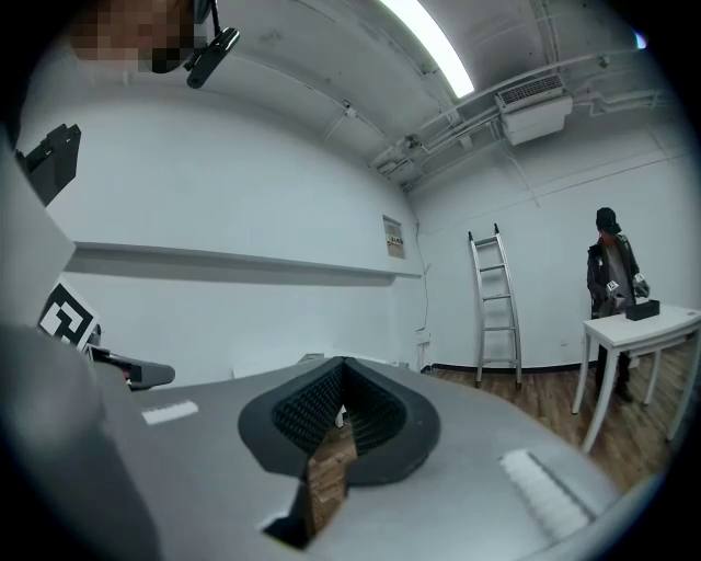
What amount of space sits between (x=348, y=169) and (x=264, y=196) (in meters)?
1.175

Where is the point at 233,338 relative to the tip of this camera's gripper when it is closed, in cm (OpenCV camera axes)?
(-74.3, 34.0, 81.4)

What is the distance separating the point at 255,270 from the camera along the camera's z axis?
1.103m

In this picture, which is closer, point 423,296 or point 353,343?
point 353,343

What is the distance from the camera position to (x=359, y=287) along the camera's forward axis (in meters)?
1.741

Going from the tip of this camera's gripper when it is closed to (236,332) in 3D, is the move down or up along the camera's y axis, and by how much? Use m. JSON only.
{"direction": "down", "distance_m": 0.306}

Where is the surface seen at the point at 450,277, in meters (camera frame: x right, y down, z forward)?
(1.491, -0.003, 2.194)

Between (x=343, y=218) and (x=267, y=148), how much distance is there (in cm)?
94.2

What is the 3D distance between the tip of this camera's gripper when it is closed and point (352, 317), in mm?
1539

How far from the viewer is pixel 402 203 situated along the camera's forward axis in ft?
8.226

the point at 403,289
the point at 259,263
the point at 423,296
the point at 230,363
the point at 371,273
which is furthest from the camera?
the point at 423,296

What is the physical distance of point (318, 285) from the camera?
1423mm

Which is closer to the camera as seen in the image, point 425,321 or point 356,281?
point 356,281

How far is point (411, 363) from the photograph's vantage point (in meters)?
2.060

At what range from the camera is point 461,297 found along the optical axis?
206.5cm

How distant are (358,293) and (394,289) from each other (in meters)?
0.627

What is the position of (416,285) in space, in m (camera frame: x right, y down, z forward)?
(1.031, 0.113, 2.395)

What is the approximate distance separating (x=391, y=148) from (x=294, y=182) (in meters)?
1.412

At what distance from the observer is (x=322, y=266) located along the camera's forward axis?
1.408m

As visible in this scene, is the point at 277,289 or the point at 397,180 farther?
the point at 397,180

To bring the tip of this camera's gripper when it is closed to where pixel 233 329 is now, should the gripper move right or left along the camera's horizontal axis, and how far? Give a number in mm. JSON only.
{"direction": "left", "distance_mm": 745}

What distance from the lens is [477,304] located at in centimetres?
190.6

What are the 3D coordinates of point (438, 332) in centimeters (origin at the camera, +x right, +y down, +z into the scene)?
(136.4, 82.8, 226.0)

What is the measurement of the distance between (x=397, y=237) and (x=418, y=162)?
124.2cm

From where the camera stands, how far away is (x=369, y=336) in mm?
1709

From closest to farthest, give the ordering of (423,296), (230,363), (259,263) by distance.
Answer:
(230,363), (259,263), (423,296)

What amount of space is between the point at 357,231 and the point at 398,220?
952 millimetres
